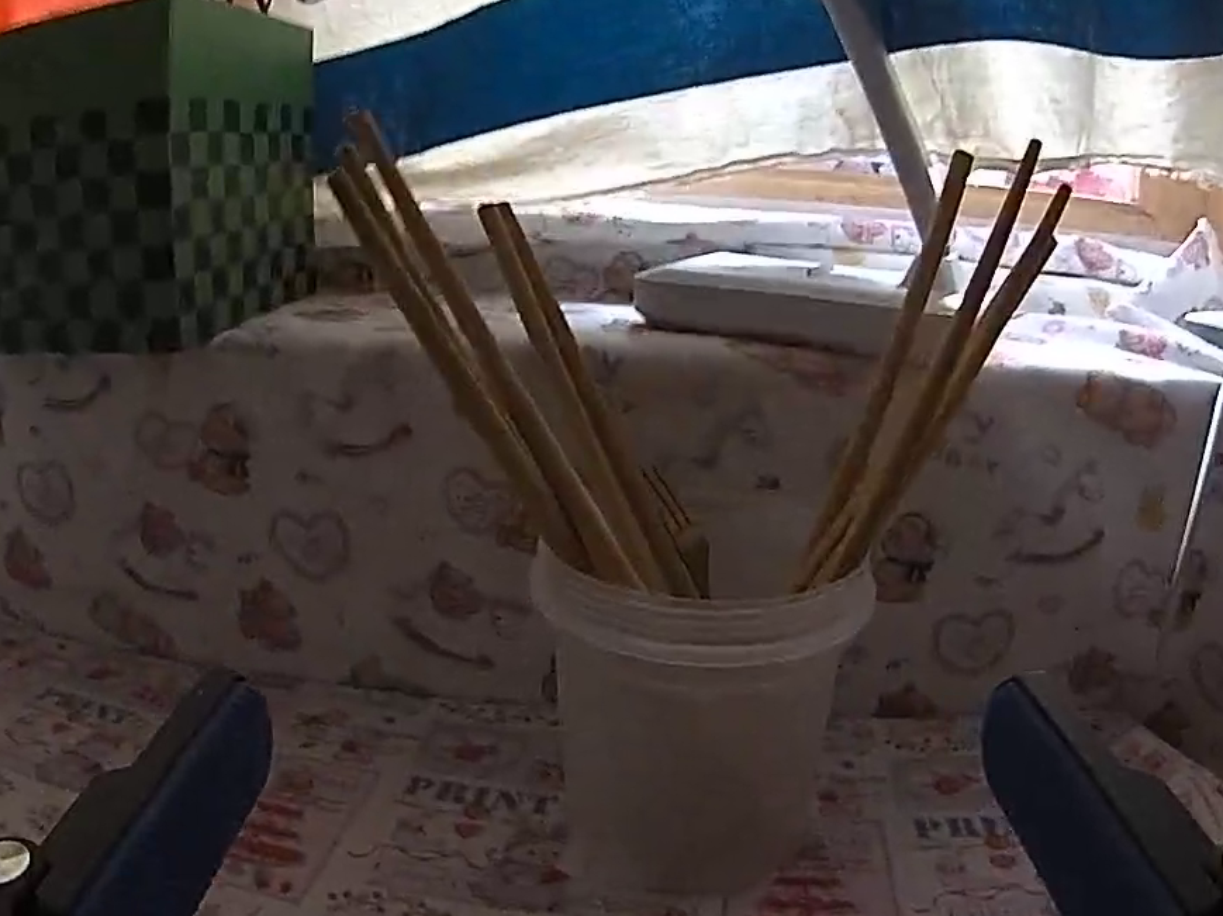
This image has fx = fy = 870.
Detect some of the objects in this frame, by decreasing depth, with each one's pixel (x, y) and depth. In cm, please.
- wooden chopstick: [632, 508], 27.5 cm
- wooden chopstick: [932, 256], 26.0 cm
- wooden chopstick: [914, 445], 23.7 cm
- translucent plastic bucket: [694, 730], 21.4 cm

